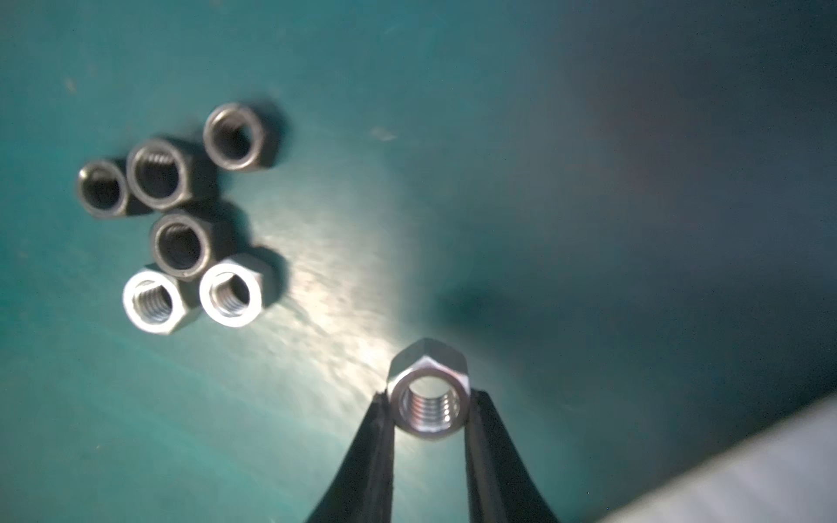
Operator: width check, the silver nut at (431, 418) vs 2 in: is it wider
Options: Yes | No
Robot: No
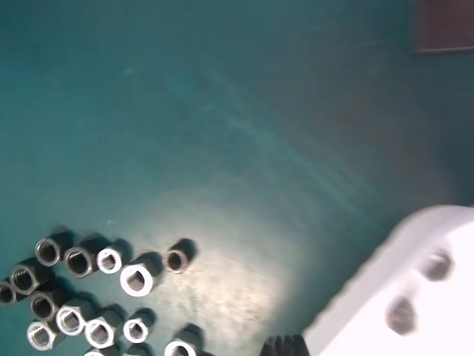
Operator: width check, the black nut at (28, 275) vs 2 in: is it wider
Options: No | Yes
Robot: No
